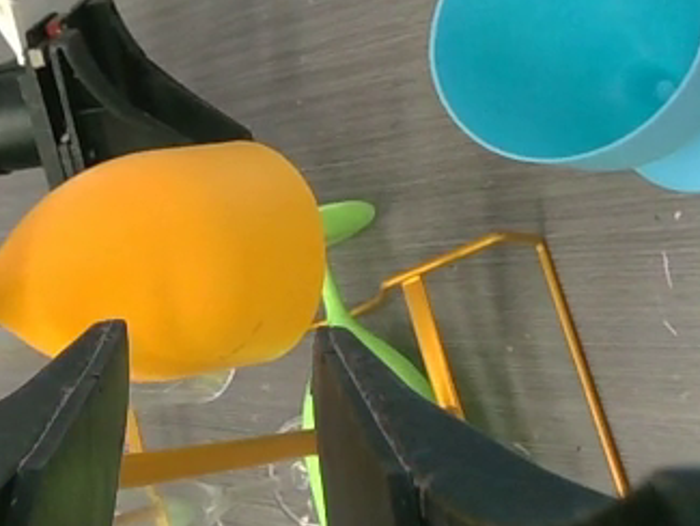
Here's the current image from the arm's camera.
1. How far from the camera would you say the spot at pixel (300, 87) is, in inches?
21.0 in
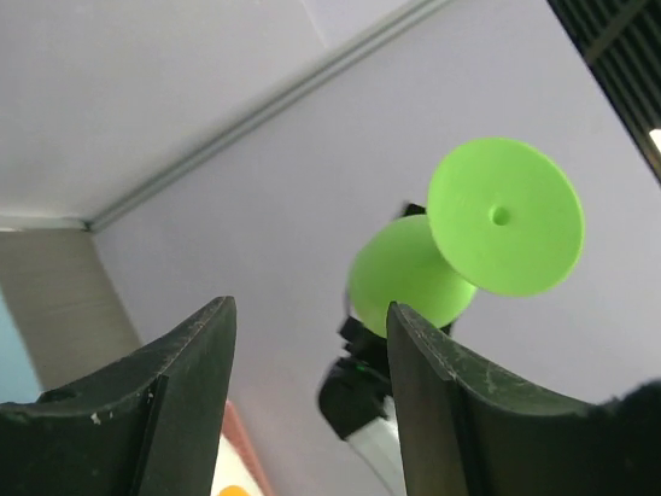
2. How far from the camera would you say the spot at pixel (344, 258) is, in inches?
34.2 in
